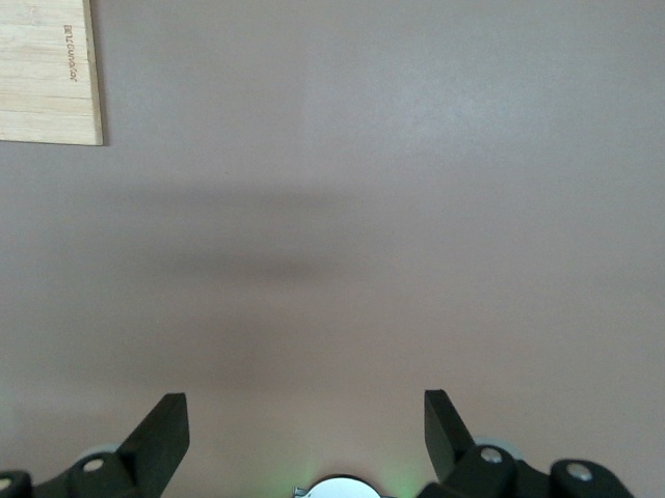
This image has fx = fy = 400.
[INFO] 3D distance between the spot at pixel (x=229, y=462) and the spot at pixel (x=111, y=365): 27 cm
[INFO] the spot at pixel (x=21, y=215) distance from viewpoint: 62 cm
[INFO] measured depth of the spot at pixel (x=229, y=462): 71 cm
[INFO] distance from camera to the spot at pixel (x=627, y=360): 60 cm
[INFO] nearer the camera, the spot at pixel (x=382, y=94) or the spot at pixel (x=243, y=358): the spot at pixel (x=382, y=94)
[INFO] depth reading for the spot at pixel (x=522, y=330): 61 cm
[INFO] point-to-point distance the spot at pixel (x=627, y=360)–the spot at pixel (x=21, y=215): 96 cm
